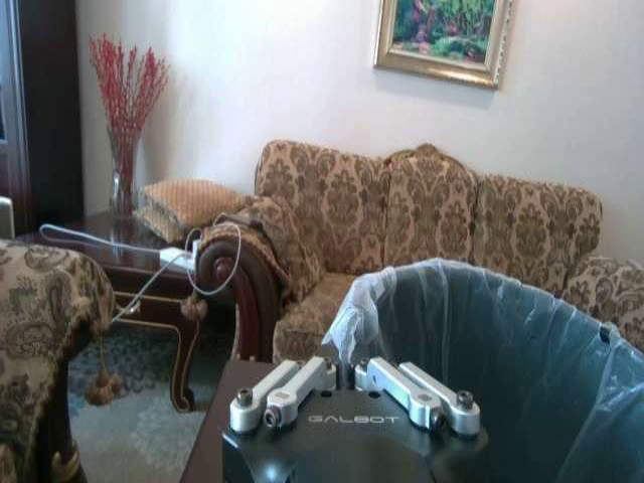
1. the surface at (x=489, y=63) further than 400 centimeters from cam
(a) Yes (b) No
(b)
